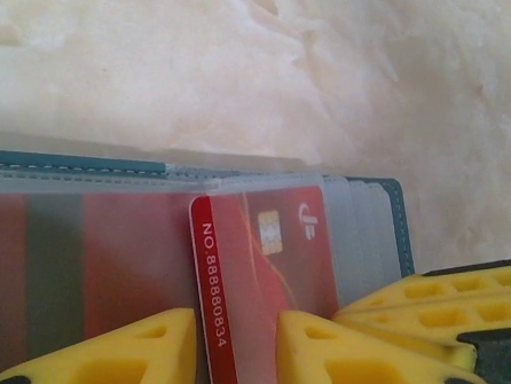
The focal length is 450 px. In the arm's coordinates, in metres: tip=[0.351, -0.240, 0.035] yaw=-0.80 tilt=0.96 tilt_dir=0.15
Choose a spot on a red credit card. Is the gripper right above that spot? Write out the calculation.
Red credit card: at (268, 257)
Going straight down, the gripper lands at: (211, 329)
Offset right in the picture ≈ 0.017 m
Offset up in the picture ≈ 0.017 m
Picture right, in the arm's axes = (cos(yaw), sin(yaw)) = (cos(-0.80), sin(-0.80)) = (0.697, -0.717)
Picture up, in the arm's axes = (-sin(yaw), cos(yaw)) = (0.717, 0.697)
Move = offset right × picture right + offset up × picture up = 0.017 × (0.697, -0.717) + 0.017 × (0.717, 0.697) = (0.024, 0.000) m
Target = tip + move = (0.351, -0.240) + (0.024, 0.000) = (0.375, -0.240) m
Length of the move = √(0.024² + 0.000²) = 0.024 m
Lined up (within 0.02 m)? 0.024 ≥ 0.02, so no
